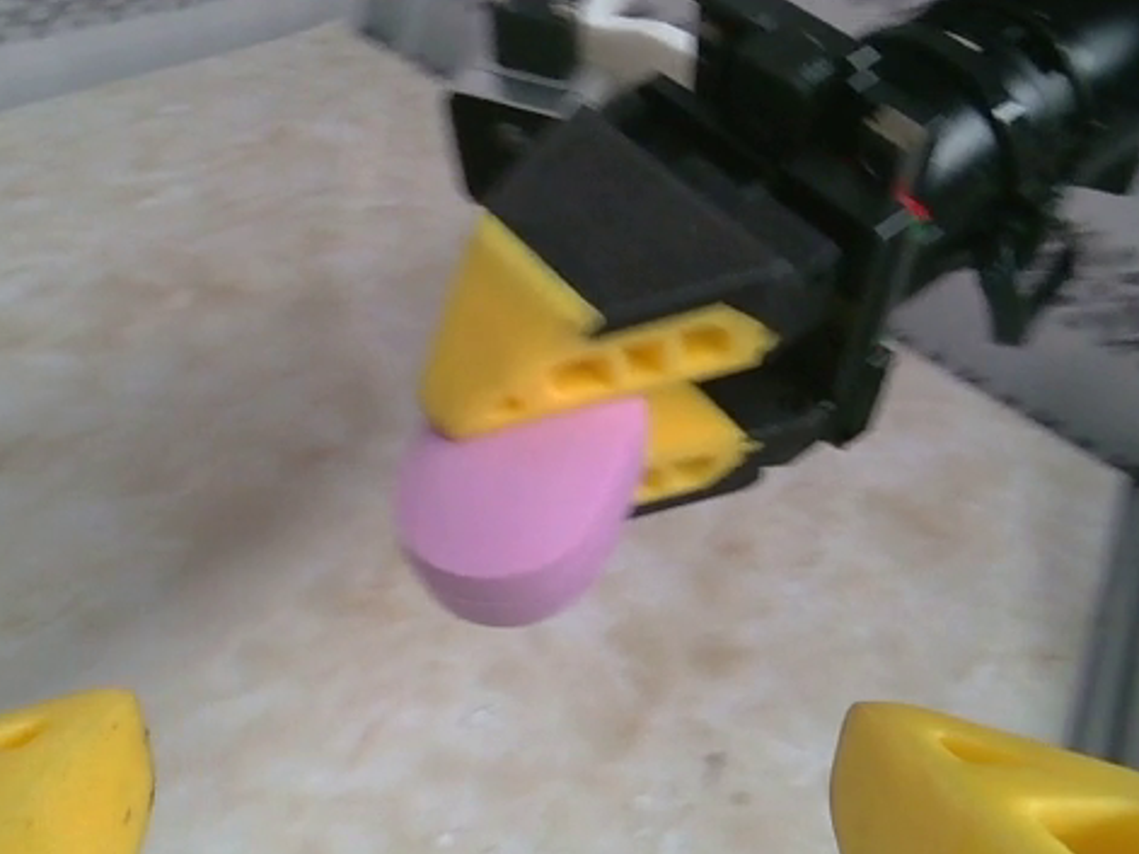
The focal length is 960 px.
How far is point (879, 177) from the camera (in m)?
0.172
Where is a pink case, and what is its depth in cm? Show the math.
Position in the image: (518, 521)
Endpoints: (399, 539), (633, 502)
Apparent size = √((633 − 399)² + (539 − 502)²) = 237 px
Physical size ≈ 4.4 cm
Depth = focal length × physical size / apparent size = 960 × 4.4 / 237 = 17.8 cm
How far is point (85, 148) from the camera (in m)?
0.607
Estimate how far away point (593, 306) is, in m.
0.163
